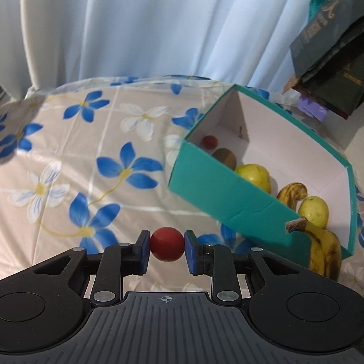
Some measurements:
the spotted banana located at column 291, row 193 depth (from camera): 332 millimeters
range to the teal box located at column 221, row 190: 259 millimeters
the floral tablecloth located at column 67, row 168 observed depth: 304 millimeters
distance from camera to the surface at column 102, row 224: 272 millimeters
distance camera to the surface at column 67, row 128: 348 millimeters
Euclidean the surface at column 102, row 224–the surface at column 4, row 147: 265 millimeters
